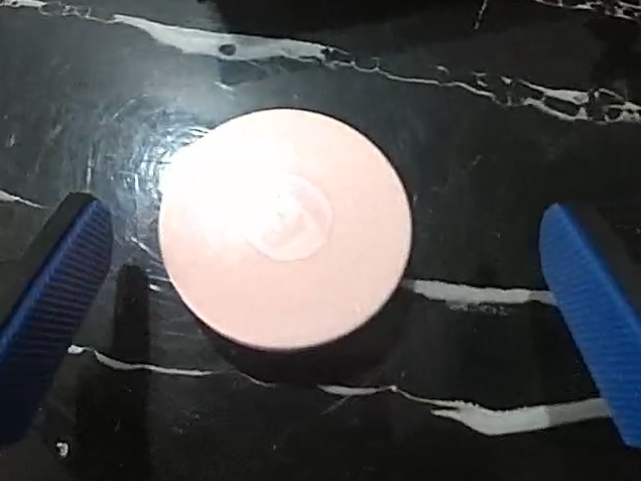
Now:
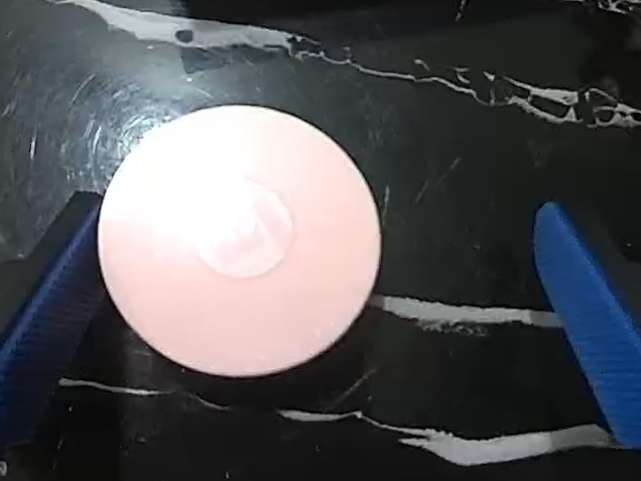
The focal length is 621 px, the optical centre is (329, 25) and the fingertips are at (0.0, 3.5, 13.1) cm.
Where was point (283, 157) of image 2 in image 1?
[322, 153]
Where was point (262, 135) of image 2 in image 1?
[301, 134]
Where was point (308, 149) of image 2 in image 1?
[344, 146]
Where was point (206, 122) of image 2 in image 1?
[249, 125]
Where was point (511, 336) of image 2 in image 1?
[531, 314]
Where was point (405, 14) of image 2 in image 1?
[428, 25]
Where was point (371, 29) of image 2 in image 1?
[397, 40]
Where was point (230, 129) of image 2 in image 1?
[271, 130]
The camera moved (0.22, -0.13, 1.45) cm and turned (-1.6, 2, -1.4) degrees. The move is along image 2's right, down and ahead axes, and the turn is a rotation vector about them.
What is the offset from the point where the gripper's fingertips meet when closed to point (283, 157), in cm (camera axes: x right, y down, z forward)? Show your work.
Same point in image 1: (322, 153)
Lens distortion: small
With the camera's turn undone = (322, 153) rotated by (1.6, -2, 1.4) degrees = (297, 135)
Parallax in y = 135 − 157 = -22 px
Pixels from centre = 135 − 25 = 110 px
Depth = (focal length × move down − pixels from centre × move ahead) / parallax = (621 × (-0.13) − 110 × 1.45) / (-22) = (-80.73 − 159.5) / (-22) = -240.23 / (-22) = 10.9 cm
Right of the camera = (x − centre x) × depth / focal length = (283 − 329) × 10.9 / 621 = -0.8 cm
Down from the camera = (y − centre y) × depth / focal length = (157 − 25) × 10.9 / 621 = 2.3 cm
From the fingertips = (right, down, depth) − fingertips = (-0.8, 2.3, 10.9) − (0.0, 3.5, 13.1) = (-0.8, -1.2, -2.2) cm
Between the fingers? maybe
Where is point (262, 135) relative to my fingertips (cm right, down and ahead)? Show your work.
Same point in image 1: (301, 134)
Lens distortion: small
With the camera's turn undone = (301, 134) rotated by (1.6, -2, 1.4) degrees = (277, 115)
Parallax in y = 115 − 135 = -20 px
Pixels from centre = 115 − 25 = 90 px
Depth = (focal length × move down − pixels from centre × move ahead) / parallax = (621 × (-0.13) − 90 × 1.45) / (-20) = (-80.73 − 130.5) / (-20) = -211.23 / (-20) = 10.6 cm
Right of the camera = (x − centre x) × depth / focal length = (262 − 329) × 10.6 / 621 = -1.1 cm
Down from the camera = (y − centre y) × depth / focal length = (135 − 25) × 10.6 / 621 = 1.9 cm
From the fingertips = (right, down, depth) − fingertips = (-1.1, 1.9, 10.6) − (0.0, 3.5, 13.1) = (-1.1, -1.6, -2.5) cm
Between the fingers? no
